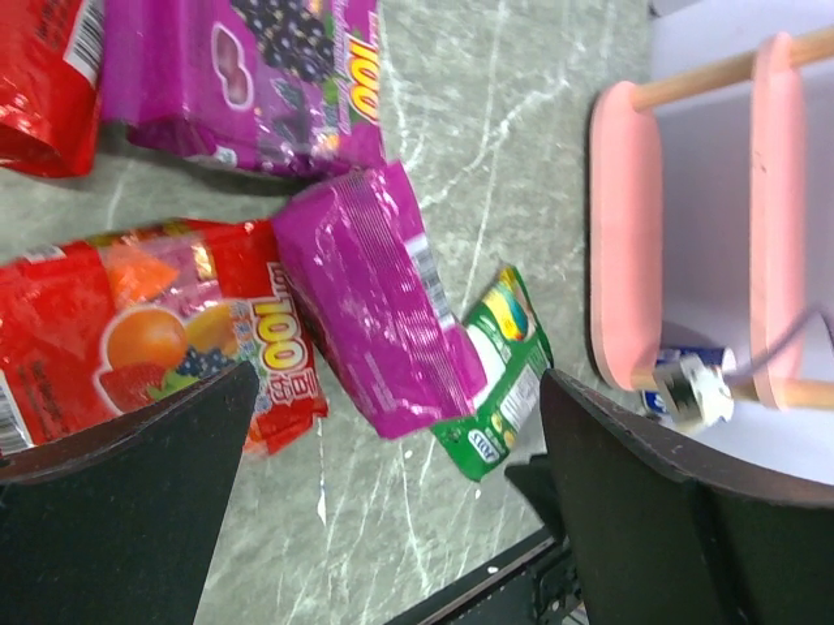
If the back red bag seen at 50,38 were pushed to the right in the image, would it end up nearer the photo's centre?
yes

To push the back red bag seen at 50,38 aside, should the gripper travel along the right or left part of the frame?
left

